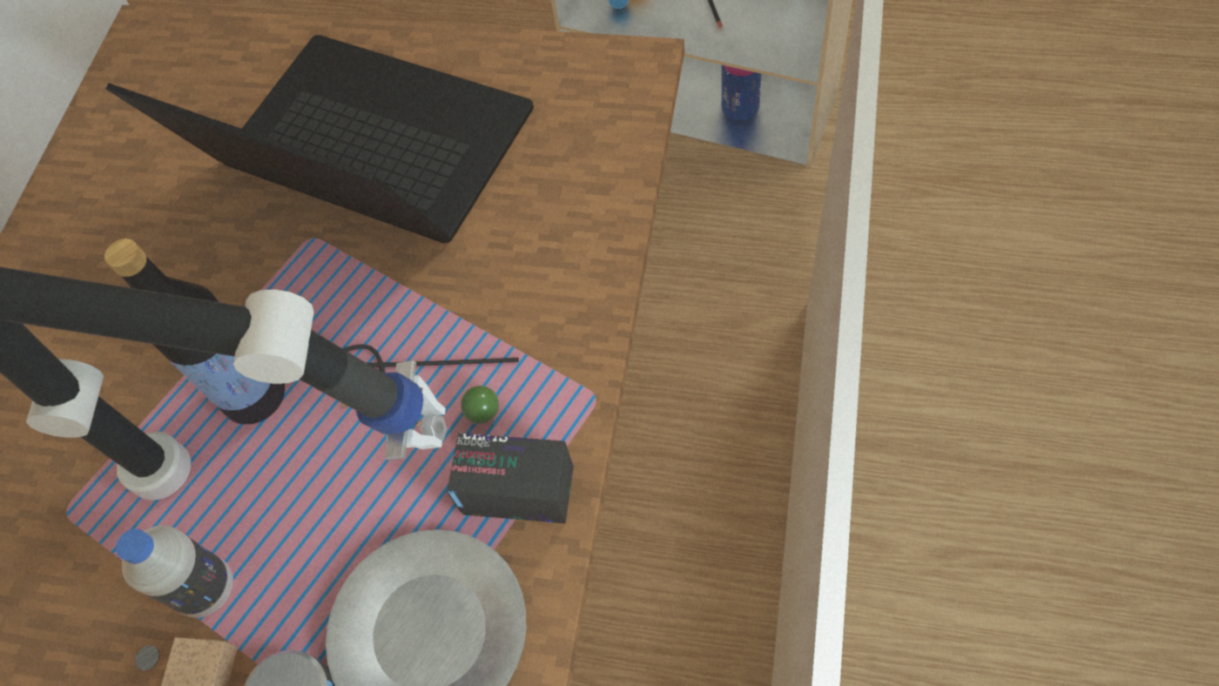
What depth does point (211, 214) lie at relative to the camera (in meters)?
1.315

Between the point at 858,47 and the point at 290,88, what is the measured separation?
0.761m

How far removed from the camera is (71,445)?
1.173m

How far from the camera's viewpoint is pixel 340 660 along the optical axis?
1013mm

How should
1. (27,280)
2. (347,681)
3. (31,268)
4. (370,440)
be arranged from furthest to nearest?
(31,268), (370,440), (347,681), (27,280)

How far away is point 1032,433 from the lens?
5.892 ft

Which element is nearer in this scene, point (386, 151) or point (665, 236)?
point (386, 151)

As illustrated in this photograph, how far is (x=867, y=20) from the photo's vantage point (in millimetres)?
1085

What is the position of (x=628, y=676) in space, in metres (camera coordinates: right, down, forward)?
(0.031, 0.546, 1.662)

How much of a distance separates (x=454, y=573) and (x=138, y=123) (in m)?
0.809

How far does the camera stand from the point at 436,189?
1285mm

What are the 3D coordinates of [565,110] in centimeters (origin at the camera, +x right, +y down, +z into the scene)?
(-5.8, -30.7, 134.4)

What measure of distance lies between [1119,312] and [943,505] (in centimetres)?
52.2

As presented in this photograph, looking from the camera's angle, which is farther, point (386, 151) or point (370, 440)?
point (386, 151)

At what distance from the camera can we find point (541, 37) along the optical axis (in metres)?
1.410

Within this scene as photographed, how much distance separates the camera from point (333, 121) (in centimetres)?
135.4

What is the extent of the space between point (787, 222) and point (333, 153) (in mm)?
1021
